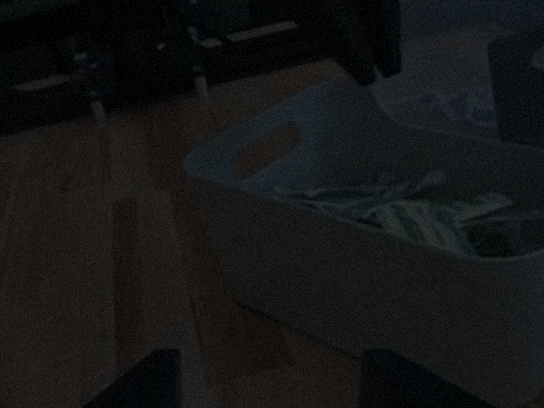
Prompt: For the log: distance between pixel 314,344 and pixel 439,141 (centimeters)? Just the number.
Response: 14

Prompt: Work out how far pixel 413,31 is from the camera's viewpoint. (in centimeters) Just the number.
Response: 62

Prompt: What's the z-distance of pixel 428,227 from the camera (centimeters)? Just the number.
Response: 34

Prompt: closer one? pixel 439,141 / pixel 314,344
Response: pixel 314,344

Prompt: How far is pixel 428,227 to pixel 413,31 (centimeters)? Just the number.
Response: 32

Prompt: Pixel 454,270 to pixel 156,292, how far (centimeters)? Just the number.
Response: 21

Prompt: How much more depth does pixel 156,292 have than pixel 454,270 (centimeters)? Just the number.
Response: 15

